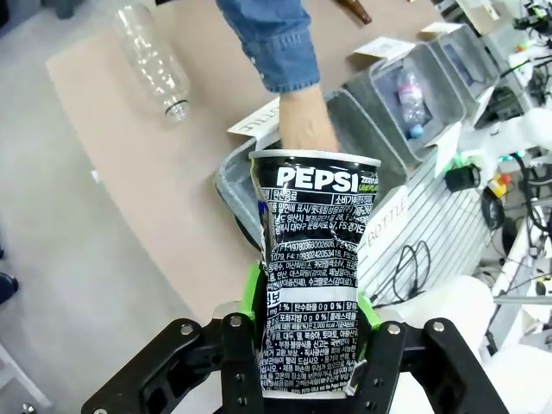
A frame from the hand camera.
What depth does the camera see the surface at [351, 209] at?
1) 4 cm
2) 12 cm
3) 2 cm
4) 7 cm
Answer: 2)
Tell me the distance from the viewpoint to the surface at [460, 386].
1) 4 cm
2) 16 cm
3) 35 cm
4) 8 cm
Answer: 4)
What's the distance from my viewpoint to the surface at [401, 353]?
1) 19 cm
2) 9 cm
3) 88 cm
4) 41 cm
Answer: 2)
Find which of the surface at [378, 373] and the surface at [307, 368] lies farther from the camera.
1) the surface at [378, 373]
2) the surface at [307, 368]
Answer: 2)
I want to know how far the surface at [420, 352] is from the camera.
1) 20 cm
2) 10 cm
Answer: 2)
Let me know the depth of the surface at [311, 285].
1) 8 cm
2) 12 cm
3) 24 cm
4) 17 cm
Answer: 2)
